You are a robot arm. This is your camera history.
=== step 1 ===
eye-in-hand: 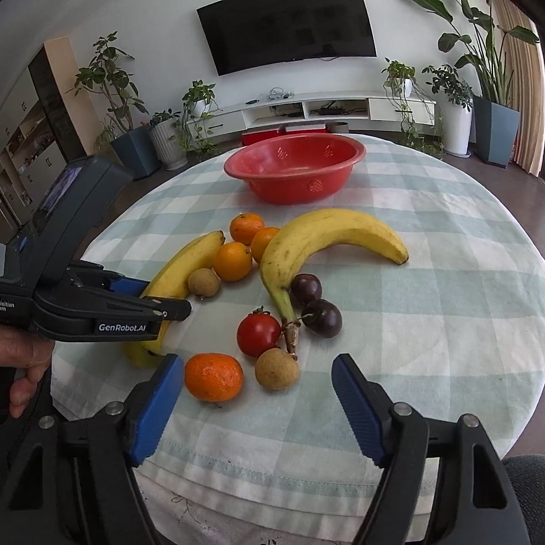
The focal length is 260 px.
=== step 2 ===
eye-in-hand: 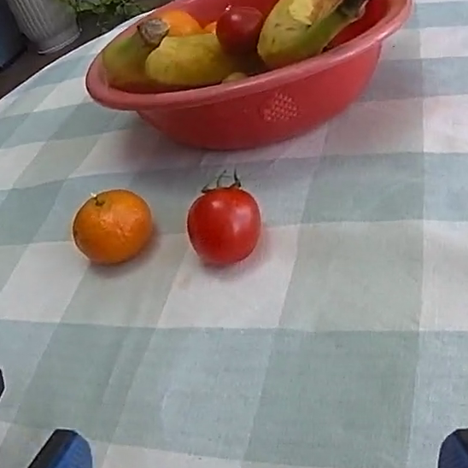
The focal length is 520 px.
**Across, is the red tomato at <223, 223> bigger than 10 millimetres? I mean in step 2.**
yes

